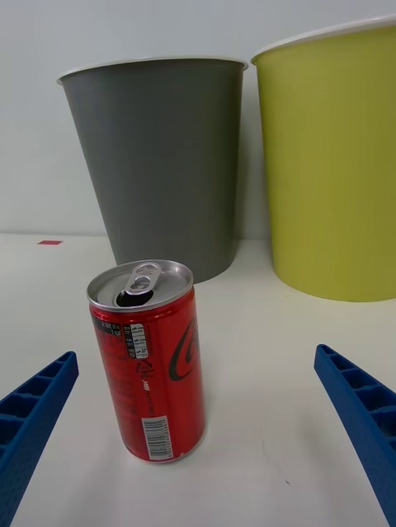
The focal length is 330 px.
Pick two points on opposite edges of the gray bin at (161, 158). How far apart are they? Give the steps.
Physical size ≈ 16.5 cm
Opposite edges: (87, 162), (236, 171)
Apparent size = √((236 - 87)² + (171 - 162)²) = 149 px
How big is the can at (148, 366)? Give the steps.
Physical size ≈ 10.8 cm
Opposite edges: (137, 262), (158, 461)
Apparent size = √((158 - 137)² + (461 - 262)²) = 200 px
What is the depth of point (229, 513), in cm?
15.4
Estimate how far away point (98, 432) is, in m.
0.201
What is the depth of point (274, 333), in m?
0.284
